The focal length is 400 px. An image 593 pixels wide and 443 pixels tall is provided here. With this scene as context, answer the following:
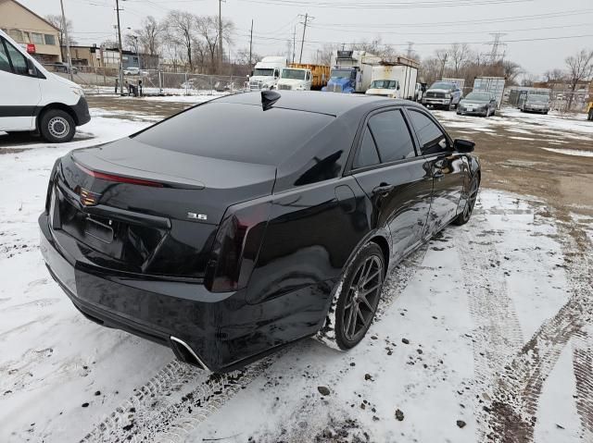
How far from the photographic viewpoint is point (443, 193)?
3.72 meters

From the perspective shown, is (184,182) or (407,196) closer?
(184,182)

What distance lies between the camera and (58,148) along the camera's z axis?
25.5ft

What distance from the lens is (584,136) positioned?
679 inches

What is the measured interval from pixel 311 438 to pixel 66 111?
864cm

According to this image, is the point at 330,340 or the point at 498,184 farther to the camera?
the point at 498,184

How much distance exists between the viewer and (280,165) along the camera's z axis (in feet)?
6.89

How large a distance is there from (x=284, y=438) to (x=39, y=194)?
4621 millimetres

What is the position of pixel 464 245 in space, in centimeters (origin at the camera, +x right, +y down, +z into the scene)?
(186, 27, 445)

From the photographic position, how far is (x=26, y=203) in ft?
15.4

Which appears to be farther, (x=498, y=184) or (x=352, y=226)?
(x=498, y=184)

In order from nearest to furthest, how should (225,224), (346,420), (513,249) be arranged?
(225,224), (346,420), (513,249)

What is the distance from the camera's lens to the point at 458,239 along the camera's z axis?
4625 mm

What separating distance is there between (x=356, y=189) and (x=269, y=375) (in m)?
1.21

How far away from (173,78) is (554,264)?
3394 cm

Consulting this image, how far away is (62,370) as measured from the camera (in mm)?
2277

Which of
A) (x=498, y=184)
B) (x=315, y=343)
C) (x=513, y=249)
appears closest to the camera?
(x=315, y=343)

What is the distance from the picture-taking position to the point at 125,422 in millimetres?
1985

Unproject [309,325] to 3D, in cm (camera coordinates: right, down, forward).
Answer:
(7, 55, 214)

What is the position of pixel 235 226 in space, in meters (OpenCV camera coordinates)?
(-0.26, 0.02, 1.70)

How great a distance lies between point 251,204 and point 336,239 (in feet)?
1.97

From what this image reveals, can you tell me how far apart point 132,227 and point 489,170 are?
855cm

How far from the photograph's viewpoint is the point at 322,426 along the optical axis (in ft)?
6.66
